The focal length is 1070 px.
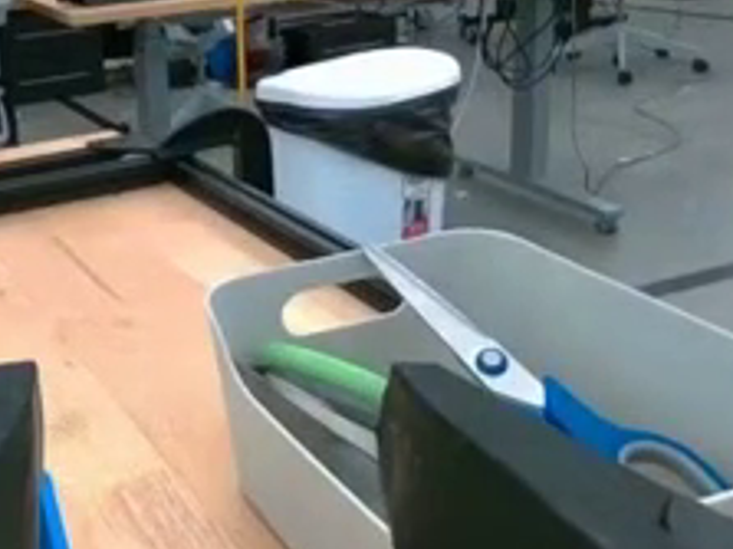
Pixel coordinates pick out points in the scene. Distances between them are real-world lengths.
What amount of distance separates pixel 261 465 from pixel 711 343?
155 mm

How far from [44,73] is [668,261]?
2344 millimetres

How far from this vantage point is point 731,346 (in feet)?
1.25

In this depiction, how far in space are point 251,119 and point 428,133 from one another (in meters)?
1.49

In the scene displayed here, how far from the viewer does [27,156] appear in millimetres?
872

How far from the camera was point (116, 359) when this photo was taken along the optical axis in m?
0.54

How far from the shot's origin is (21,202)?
0.75m

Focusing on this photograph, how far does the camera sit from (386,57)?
247.8 cm

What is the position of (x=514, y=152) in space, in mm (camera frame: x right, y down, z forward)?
(419, -369, 3375)

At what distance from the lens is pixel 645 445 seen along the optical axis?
1.232 ft

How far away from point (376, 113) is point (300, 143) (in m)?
0.18

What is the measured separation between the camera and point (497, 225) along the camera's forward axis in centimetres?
315.8

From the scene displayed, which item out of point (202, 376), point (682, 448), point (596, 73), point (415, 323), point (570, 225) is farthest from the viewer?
point (596, 73)

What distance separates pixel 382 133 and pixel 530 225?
1007mm

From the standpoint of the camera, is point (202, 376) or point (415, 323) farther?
point (202, 376)

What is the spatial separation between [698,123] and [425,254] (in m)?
3.85

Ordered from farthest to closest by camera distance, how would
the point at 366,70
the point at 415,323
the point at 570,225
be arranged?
the point at 570,225 > the point at 366,70 > the point at 415,323

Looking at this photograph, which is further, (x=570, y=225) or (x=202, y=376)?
(x=570, y=225)

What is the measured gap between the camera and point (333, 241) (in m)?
0.66

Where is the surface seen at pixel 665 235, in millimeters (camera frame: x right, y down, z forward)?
(762, -112, 3097)

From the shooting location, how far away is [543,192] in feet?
10.67

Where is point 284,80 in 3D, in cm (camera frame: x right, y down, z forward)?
(-18.2, -42.2, 232.3)
